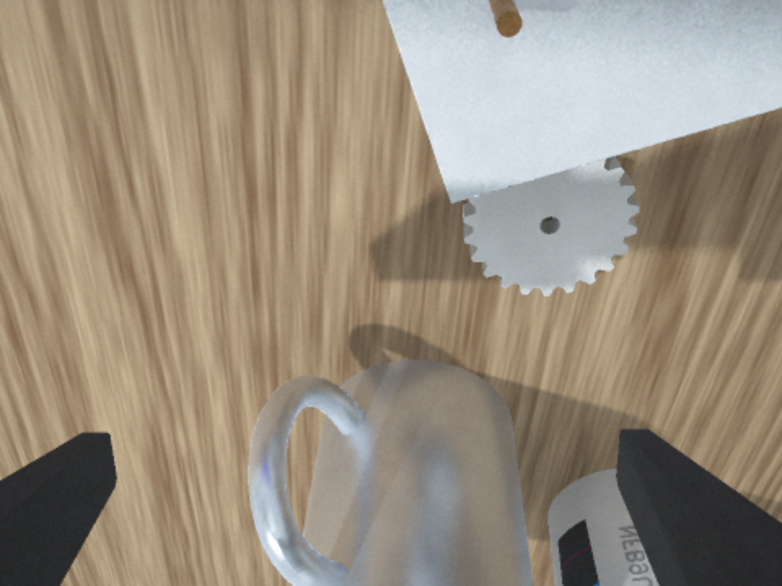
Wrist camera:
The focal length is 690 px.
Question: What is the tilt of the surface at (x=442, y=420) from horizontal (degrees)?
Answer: 90

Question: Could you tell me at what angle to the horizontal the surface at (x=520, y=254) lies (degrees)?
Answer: 0

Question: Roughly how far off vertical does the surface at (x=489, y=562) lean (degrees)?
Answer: 0

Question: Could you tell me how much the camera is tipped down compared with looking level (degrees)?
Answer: 55

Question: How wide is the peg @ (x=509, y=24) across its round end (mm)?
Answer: 4

